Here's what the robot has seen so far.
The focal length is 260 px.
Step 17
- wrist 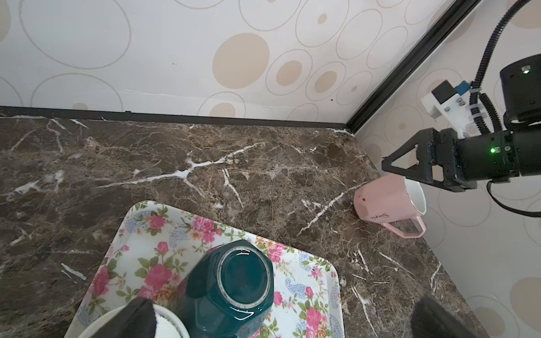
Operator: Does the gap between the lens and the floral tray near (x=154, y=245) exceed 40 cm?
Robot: no
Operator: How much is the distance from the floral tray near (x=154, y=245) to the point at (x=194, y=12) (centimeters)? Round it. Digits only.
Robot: 29
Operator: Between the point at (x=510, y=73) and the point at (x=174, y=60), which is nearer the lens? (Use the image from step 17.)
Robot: point at (x=510, y=73)
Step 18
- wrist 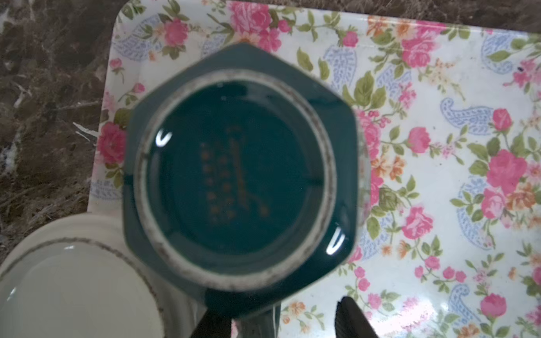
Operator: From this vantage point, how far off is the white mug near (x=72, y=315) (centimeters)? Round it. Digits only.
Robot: 10
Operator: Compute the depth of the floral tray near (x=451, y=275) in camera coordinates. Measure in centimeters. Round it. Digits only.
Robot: 16
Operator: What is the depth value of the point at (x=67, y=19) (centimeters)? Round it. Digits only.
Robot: 19
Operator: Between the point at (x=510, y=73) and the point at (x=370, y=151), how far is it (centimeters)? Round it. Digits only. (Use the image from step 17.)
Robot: 46
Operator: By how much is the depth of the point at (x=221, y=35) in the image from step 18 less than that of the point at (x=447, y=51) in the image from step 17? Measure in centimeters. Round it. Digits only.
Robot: 41
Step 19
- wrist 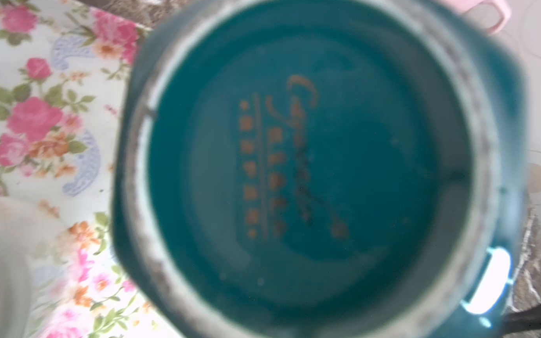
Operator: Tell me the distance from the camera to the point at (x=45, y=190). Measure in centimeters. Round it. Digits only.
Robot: 16
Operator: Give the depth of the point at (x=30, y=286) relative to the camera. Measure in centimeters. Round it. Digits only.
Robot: 10
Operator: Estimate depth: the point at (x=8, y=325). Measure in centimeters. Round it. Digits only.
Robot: 9
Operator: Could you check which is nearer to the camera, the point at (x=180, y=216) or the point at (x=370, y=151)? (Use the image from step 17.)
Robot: point at (x=180, y=216)
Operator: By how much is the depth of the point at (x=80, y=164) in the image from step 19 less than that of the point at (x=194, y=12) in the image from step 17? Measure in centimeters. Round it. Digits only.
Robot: 19
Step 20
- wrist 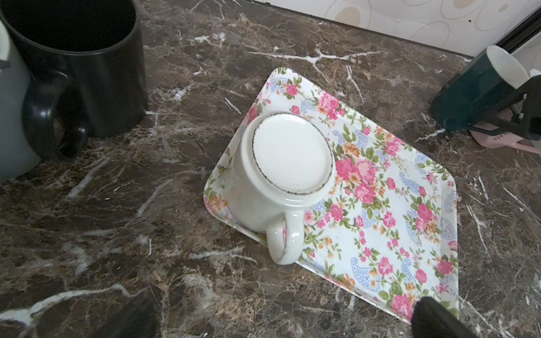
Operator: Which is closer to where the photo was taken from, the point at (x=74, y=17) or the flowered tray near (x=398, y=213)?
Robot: point at (x=74, y=17)
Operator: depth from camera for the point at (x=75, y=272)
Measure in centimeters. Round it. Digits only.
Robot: 20
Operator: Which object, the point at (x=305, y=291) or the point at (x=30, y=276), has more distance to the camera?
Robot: point at (x=305, y=291)
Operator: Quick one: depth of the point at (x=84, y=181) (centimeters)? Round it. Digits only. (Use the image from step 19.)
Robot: 17
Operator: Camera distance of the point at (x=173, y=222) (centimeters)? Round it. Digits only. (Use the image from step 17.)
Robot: 34
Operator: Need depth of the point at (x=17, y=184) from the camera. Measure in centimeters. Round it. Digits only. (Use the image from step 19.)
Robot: 16
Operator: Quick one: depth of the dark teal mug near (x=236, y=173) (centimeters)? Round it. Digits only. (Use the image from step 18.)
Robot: 6
